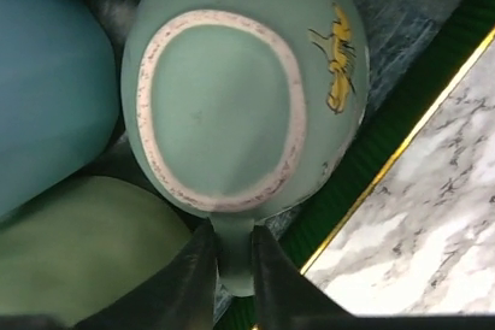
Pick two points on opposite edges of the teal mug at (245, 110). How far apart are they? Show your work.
True size ~ 7.0 cm
Edge pixels: (130, 34), (334, 168)
Apparent size = sqrt((334 - 130)**2 + (168 - 34)**2) = 244 px
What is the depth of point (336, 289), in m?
0.199
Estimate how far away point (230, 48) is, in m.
0.113
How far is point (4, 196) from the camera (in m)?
0.123
